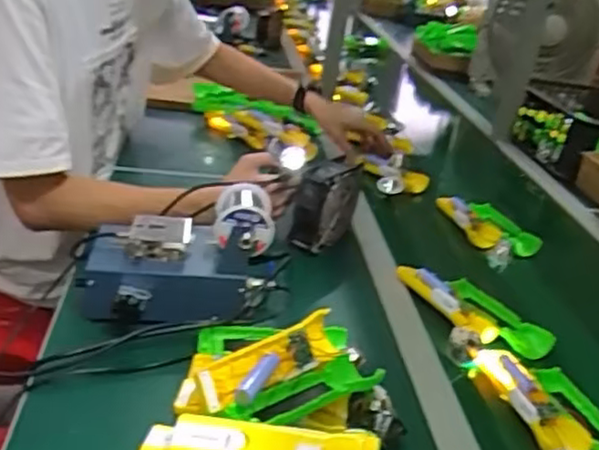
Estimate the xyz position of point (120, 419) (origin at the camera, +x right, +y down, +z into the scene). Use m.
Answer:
(-0.174, 0.189, 0.663)

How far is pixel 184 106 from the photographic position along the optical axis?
60.17 inches

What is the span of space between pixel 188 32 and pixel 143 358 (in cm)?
82.3

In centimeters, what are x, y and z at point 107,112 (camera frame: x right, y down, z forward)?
(-31.0, -18.1, 109.8)

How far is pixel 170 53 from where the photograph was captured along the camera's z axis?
1.351m

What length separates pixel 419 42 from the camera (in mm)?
2565

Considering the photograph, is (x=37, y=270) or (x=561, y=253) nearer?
(x=37, y=270)

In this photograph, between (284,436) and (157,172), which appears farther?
(157,172)

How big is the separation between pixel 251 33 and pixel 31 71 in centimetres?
143.2

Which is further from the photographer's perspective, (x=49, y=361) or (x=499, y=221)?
(x=499, y=221)

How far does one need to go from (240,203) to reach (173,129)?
0.724 metres

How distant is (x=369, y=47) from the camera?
2.693 metres

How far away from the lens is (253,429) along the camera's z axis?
545 mm

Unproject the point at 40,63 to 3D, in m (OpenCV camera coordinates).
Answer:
(-0.342, -0.213, 0.900)

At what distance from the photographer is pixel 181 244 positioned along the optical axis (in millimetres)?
787

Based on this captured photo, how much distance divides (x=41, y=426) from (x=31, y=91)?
433 mm

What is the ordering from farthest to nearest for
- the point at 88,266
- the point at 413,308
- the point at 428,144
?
the point at 428,144, the point at 413,308, the point at 88,266

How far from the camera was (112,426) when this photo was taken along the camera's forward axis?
0.655 m

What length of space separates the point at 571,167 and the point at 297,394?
3.456ft

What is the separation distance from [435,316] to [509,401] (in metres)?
0.165

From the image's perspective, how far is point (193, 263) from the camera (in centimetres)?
79.4

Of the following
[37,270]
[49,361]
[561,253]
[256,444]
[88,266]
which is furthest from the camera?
[561,253]

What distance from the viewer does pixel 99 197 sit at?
948mm
